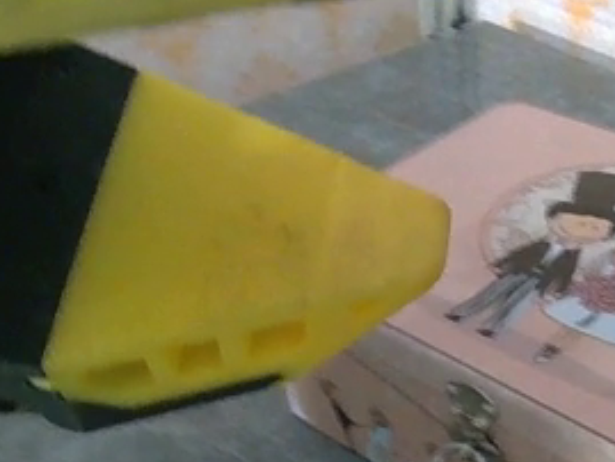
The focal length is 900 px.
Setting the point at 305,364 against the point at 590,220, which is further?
the point at 590,220

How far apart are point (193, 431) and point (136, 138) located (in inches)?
10.79

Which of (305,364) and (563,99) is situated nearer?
(305,364)

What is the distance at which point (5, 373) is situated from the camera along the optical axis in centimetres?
13.7

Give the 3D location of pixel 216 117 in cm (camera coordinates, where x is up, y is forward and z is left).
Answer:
(1.8, 15.8, 1.4)

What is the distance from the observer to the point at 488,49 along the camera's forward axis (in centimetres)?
73.6

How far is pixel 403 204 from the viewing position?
0.474ft

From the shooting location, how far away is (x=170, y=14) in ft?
0.284

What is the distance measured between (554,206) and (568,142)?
0.187 ft

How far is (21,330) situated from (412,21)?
755mm

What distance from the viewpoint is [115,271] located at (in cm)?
14.3

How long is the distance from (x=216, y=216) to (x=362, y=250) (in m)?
0.024

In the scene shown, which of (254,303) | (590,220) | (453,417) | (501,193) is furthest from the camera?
(501,193)

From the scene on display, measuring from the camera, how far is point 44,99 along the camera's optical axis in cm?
16.4

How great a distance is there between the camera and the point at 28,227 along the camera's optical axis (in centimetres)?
14.9

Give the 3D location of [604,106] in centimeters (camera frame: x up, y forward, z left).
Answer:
(9.0, 63.0, -21.3)

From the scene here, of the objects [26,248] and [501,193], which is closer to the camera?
[26,248]

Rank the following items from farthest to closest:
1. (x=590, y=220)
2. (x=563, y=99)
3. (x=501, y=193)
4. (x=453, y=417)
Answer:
(x=563, y=99) > (x=501, y=193) > (x=590, y=220) > (x=453, y=417)

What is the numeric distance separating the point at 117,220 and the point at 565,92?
0.562 m

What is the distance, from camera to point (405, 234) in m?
0.141

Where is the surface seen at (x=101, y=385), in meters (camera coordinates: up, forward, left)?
(-0.023, 0.139, 0.030)

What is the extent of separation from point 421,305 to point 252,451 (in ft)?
0.382

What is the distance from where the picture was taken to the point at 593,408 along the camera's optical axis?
0.269m
